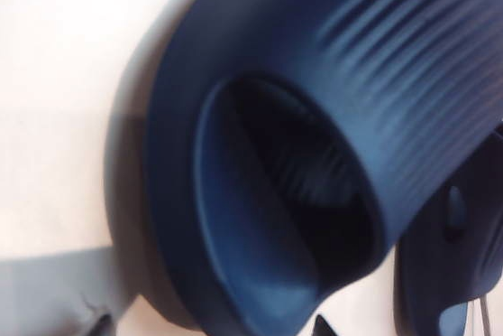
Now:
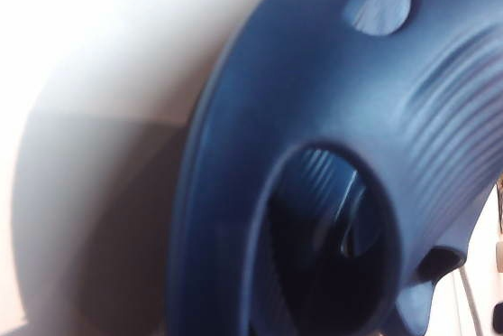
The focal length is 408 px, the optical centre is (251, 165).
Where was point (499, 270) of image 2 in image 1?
out of view
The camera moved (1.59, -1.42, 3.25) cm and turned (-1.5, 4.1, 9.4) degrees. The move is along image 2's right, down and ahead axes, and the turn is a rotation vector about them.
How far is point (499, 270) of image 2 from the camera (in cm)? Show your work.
Match in image 1: out of view, so can't triangulate
Depth ≈ 67.3 cm
